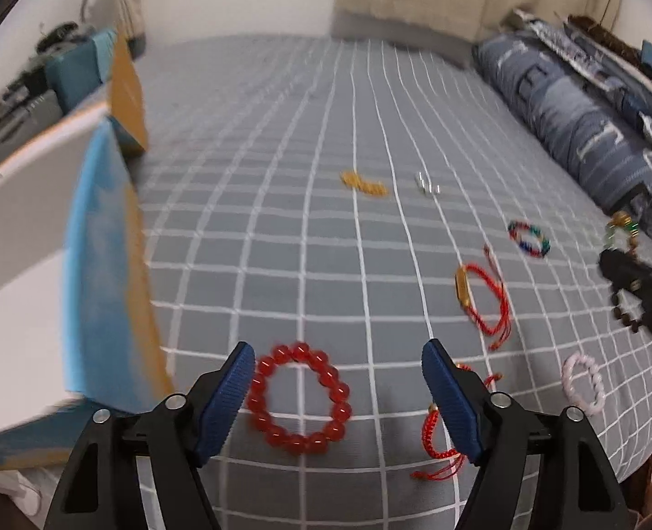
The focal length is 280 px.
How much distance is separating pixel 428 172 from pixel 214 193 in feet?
0.90

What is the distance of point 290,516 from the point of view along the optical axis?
0.12 m

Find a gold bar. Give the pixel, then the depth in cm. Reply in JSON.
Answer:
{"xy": [477, 297], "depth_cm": 22.9}

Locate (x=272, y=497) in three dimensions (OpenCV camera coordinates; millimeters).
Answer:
(-34, 137, 122)

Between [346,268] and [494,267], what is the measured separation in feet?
0.52

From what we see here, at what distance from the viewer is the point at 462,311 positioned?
0.715 ft

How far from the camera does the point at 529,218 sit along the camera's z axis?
32.1 cm

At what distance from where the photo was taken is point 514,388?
17.7cm

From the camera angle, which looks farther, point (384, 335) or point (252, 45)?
point (252, 45)

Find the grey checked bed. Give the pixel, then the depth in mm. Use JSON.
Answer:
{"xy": [294, 251], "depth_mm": 241}

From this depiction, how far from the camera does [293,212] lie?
0.27 meters

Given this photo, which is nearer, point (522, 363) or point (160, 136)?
point (522, 363)

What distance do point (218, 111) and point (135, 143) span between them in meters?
0.21

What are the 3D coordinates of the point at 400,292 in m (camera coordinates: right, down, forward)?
(0.061, 0.023, 0.225)

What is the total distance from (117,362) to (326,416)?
0.416 ft

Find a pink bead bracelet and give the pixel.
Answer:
[584, 384]

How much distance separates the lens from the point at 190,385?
0.551 feet

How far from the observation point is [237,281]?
21.8 cm

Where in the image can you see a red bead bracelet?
[299, 404]

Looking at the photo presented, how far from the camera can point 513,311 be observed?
223mm

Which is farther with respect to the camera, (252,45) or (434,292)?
(252,45)
